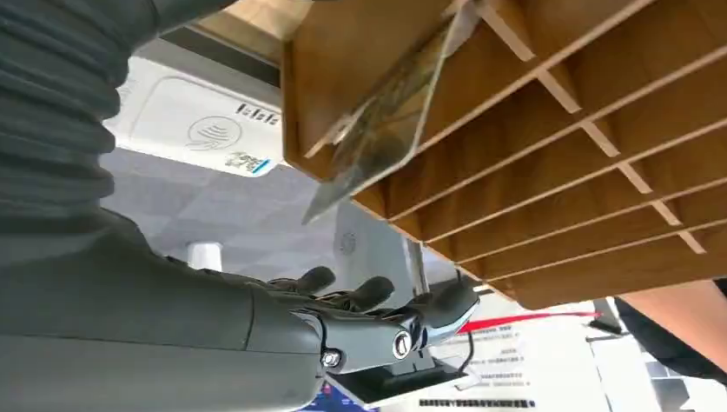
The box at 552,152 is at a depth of 15.5 centimeters.
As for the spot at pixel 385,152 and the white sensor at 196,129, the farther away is the white sensor at 196,129.
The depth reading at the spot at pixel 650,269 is 18.6 centimeters.
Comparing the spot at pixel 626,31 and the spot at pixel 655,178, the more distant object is the spot at pixel 655,178.
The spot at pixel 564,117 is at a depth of 13.0 centimeters.
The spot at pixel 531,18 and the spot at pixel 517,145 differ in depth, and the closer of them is the spot at pixel 531,18.
